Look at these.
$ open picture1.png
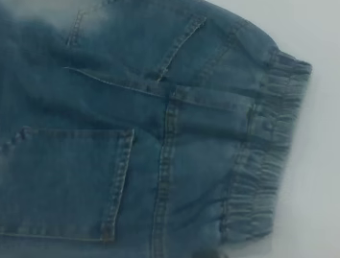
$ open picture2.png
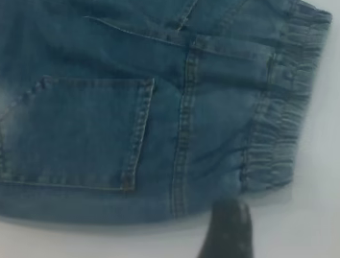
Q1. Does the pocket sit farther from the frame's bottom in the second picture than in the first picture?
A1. Yes.

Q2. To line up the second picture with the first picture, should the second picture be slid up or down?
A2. Down.

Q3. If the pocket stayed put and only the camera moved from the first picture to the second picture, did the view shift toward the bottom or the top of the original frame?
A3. The bottom.

